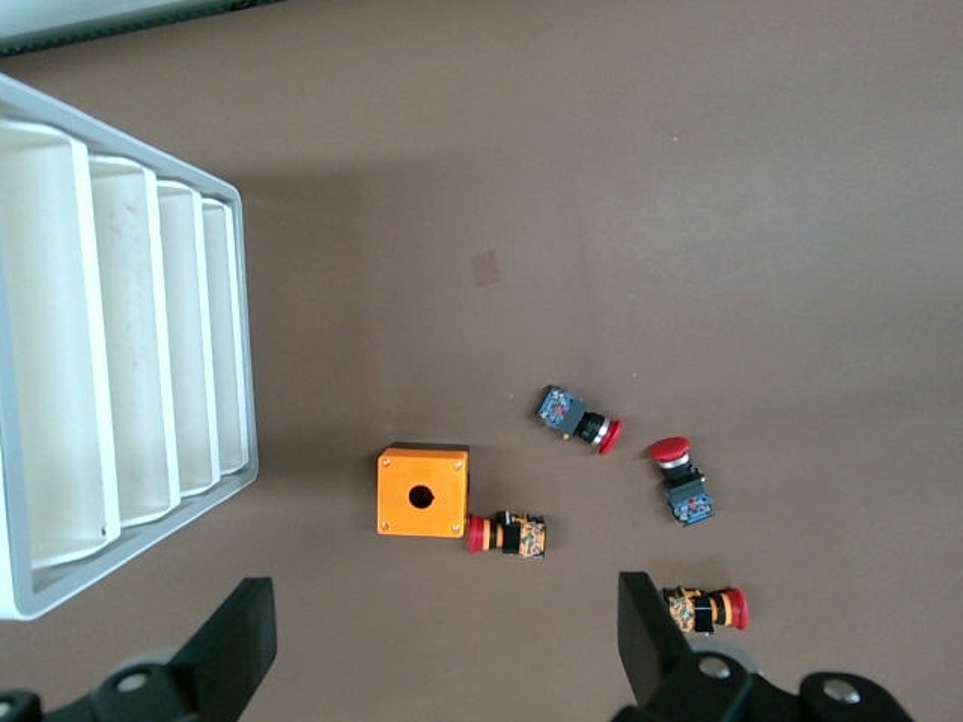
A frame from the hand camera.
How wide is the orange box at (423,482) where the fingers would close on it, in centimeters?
Approx. 7.9 centimeters.

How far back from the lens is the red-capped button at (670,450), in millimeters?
Approx. 542 millimeters.

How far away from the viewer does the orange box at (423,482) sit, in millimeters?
Approx. 517 millimeters.

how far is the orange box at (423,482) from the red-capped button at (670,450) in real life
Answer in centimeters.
Approx. 22.9 centimeters.

